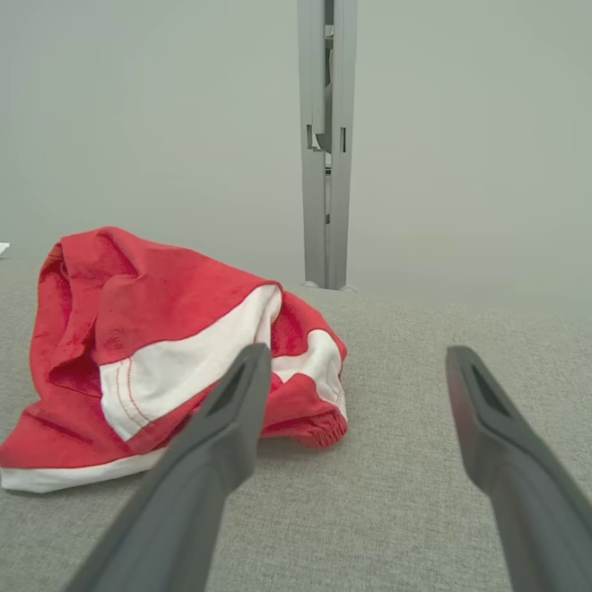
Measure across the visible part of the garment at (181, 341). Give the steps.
Real size ≈ 18.1 cm
Edges: (30, 366), (323, 319)
Size in pixels = √((323 - 30)² + (366 - 319)²) = 297 px
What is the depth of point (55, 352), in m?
0.27
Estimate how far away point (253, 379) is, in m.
0.10
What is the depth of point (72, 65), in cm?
68.9
